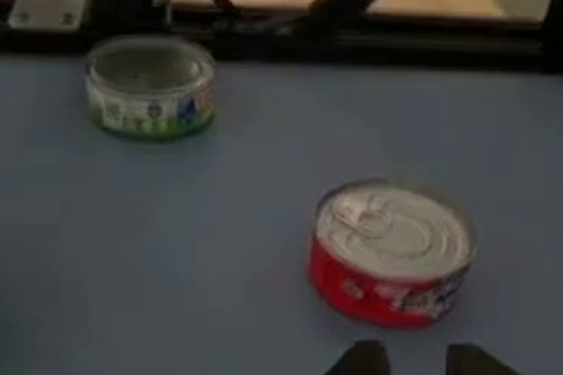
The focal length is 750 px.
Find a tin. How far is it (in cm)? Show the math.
Pixel: (391, 254)
Opposite edges: (312, 233), (462, 276)
Size in the image = √((462 − 312)² + (276 − 233)²) = 156 px
True size ≈ 7.6 cm
Depth = focal length × true size / size in the image = 750 × 7.6 / 156 = 36.5 cm
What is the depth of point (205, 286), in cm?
37.1
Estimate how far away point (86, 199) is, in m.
0.414
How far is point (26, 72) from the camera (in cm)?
51.7
